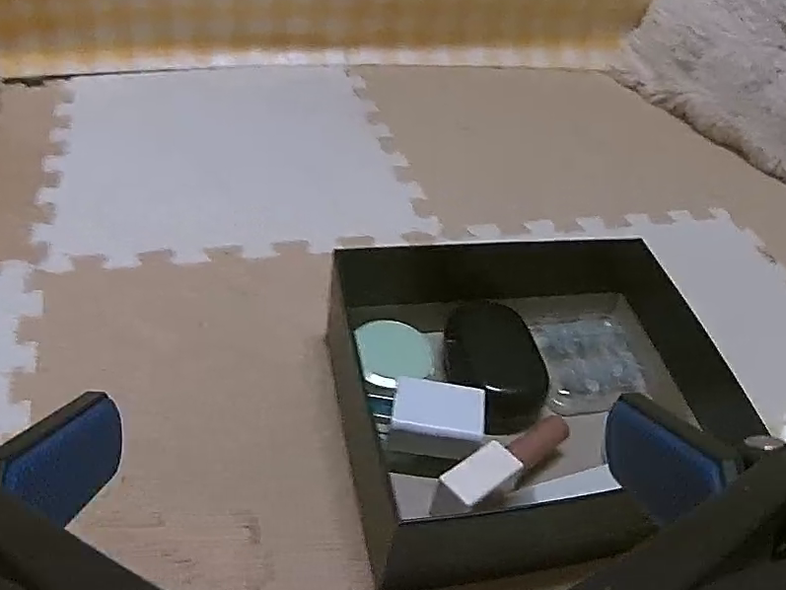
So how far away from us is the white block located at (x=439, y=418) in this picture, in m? about 0.35 metres
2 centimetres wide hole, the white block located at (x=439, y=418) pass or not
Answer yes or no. no
